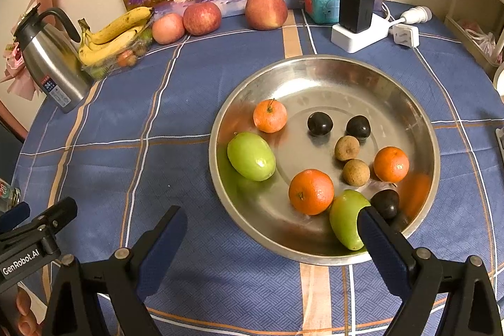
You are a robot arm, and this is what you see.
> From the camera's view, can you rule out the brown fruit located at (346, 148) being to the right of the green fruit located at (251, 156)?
no
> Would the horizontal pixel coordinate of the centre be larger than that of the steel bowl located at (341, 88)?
no
